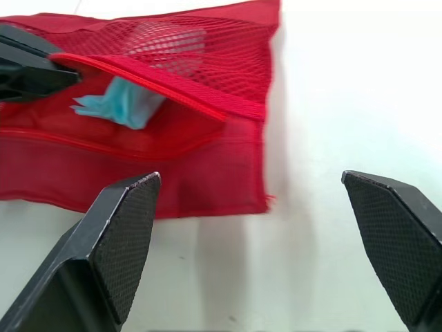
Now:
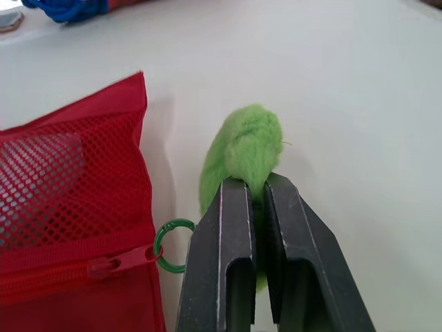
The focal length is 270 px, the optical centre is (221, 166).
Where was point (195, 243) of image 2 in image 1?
on the gripper
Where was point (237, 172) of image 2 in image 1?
out of view
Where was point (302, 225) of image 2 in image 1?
on the gripper
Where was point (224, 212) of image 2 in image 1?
on the gripper
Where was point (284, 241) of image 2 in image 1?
on the gripper
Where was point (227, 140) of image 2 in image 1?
out of view
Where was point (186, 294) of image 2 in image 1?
on the gripper
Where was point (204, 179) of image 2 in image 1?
out of view
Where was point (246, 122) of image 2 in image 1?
out of view
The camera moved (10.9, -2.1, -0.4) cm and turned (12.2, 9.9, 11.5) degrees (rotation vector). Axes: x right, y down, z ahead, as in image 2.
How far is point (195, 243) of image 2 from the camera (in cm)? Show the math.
Same point in image 1: it moves with the camera, so can't triangulate
Depth by eye ≈ 6.3 cm
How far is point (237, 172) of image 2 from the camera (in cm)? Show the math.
Same point in image 1: out of view, so can't triangulate
Depth by eye ≈ 8.5 cm
